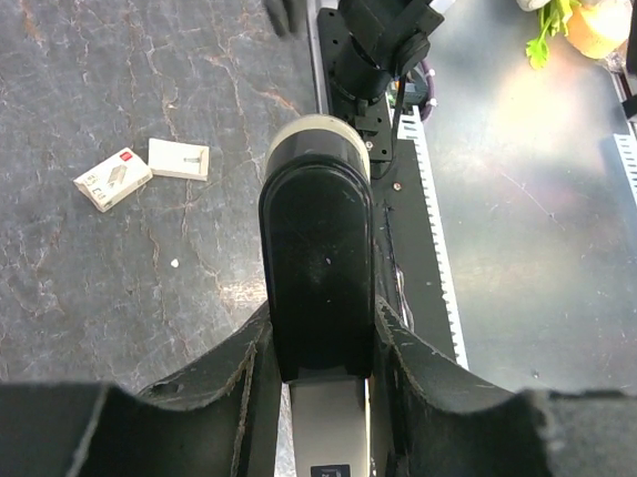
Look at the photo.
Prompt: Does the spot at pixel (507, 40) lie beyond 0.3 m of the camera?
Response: Yes.

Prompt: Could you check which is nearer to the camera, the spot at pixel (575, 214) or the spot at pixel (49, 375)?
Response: The spot at pixel (49, 375).

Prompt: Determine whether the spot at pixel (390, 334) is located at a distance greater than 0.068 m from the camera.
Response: Yes.

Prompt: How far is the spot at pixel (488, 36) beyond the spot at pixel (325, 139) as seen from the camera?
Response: 0.513 m.

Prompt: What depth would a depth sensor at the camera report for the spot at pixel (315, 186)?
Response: 0.098 m.

